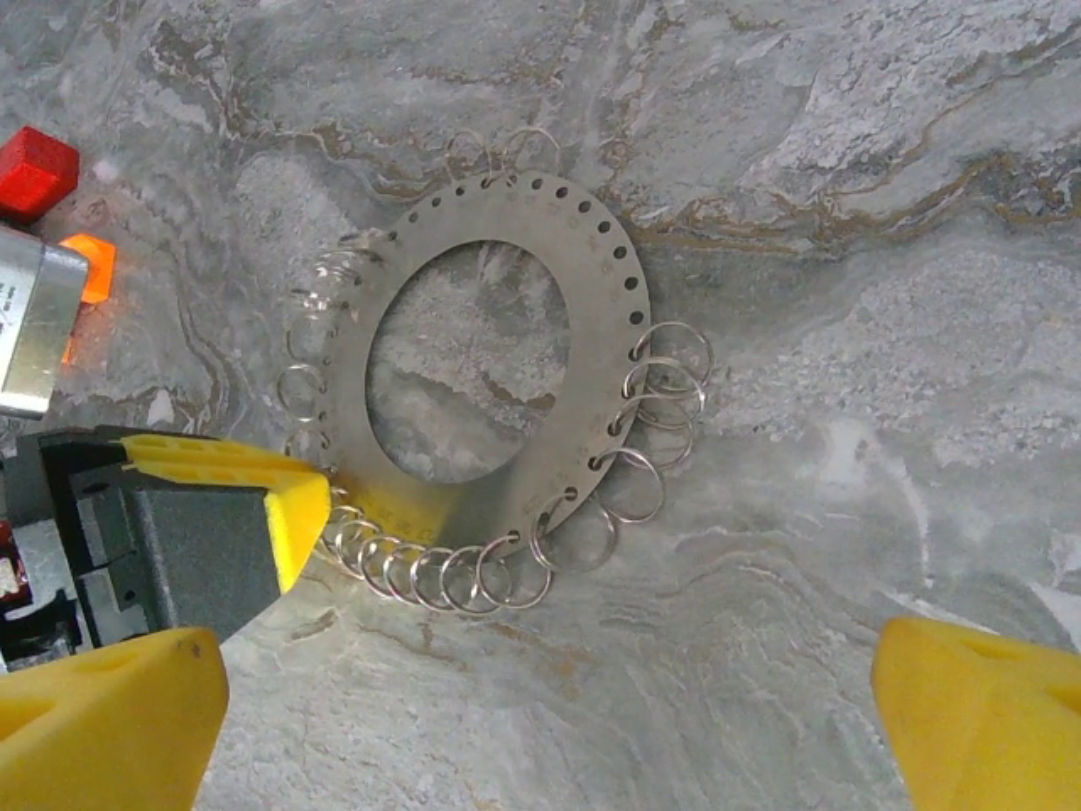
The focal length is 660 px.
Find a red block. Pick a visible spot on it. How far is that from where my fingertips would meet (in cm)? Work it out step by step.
Where the fingertips would meet: pixel (550, 656), depth ≈ 9.3 cm
Red block: pixel (39, 164), depth ≈ 39.1 cm
Forward = object depth − fingertip depth = 39.1 − 9.3 = 29.8 cm
Right of the fingertips ≈ -30.2 cm
Down from the fingertips ≈ -18.0 cm
Straight-line distance = √(forward² + right² + down²) = √(29.8² + (-30.2)² + (-18.0)²) = 46.1 cm
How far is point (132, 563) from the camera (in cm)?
17.8
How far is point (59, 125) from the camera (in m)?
0.438
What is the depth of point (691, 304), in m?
0.196
